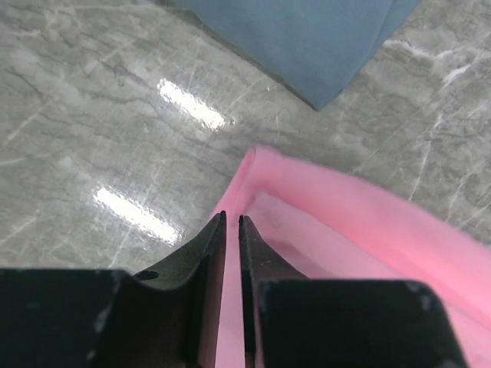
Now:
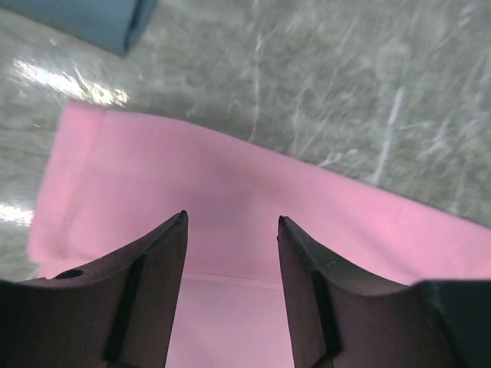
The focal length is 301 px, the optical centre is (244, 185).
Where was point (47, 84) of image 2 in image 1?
[251, 120]
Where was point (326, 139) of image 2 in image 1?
[480, 228]
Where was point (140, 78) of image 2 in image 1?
[324, 131]
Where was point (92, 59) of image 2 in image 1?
[291, 107]
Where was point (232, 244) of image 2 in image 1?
hidden
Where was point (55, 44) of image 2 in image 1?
[269, 90]
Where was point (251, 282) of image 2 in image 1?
hidden
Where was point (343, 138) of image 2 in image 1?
out of view
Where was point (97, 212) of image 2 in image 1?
hidden
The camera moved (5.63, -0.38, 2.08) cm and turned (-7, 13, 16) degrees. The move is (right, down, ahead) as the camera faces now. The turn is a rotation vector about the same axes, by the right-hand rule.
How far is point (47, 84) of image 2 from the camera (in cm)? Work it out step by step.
Match in image 1: (251, 120)
Lens distortion: small
Corrected for the turn = (251, 120) rotated by (7, -13, -16) degrees = (157, 89)
Disparity in x = 157 - 47 = 110 px
Pixels from centre = 157 - 244 = -87 px
Depth = (focal length * move right - pixels from centre * move ahead) / disparity = (301 * 5.63 - (-87) * 2.08) / 110 = (1694.63 - (-180.96)) / 110 = 1875.59 / 110 = 17.1 cm
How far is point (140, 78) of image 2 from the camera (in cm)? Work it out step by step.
Match in image 1: (324, 131)
Lens distortion: small
Corrected for the turn = (324, 131) rotated by (7, -13, -16) degrees = (233, 84)
Disparity in x = 233 - 140 = 93 px
Pixels from centre = 233 - 244 = -11 px
Depth = (focal length * move right - pixels from centre * move ahead) / disparity = (301 * 5.63 - (-11) * 2.08) / 93 = (1694.63 - (-22.88)) / 93 = 1717.51 / 93 = 18.5 cm
